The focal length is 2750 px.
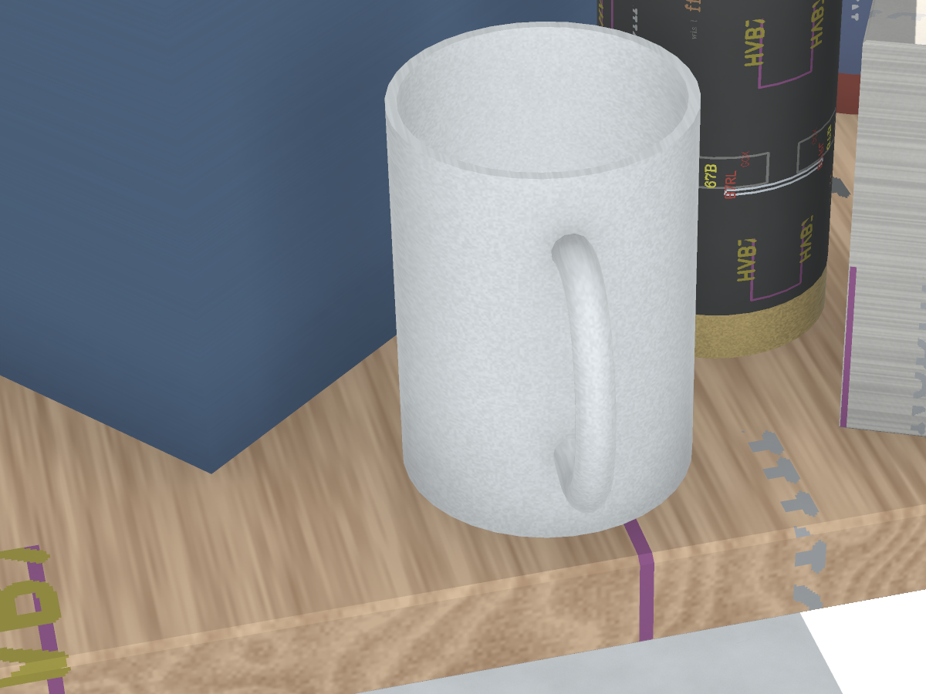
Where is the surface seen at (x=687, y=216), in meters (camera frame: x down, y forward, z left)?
(-0.033, 0.694, -0.057)

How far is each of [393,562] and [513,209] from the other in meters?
0.11

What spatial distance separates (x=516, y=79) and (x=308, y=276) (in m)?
0.08

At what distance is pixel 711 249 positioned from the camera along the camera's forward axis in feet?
2.52

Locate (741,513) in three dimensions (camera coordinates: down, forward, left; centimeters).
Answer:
(4.4, 73.1, -7.4)

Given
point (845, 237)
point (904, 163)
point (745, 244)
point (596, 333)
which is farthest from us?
point (845, 237)

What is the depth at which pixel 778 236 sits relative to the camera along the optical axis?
30.31 inches

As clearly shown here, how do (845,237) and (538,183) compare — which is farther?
(845,237)

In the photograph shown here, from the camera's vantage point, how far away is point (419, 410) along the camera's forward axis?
724 mm

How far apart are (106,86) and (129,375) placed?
9.2 centimetres

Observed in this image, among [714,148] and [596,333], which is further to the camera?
[714,148]

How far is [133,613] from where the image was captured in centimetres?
70.4

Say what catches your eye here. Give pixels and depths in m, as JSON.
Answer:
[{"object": "mug", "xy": [545, 274], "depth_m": 0.677}]

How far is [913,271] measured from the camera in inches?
28.56

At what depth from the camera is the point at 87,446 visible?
76.3 centimetres

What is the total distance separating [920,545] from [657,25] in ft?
0.51

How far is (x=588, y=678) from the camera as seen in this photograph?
1870 mm

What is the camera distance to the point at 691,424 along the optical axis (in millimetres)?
741
